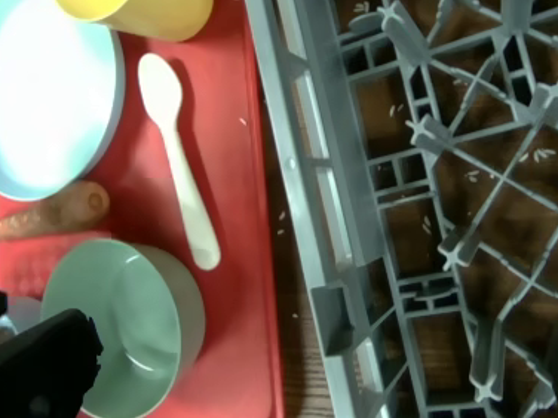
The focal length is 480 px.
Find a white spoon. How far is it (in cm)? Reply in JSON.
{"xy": [162, 88], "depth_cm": 34.6}
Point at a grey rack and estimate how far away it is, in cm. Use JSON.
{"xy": [322, 88], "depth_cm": 25.3}
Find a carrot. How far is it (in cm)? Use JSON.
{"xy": [73, 211], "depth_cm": 34.3}
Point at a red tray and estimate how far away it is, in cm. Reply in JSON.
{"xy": [227, 395], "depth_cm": 32.5}
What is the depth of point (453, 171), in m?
0.276
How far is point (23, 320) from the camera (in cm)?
35.9
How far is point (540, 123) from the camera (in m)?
0.247
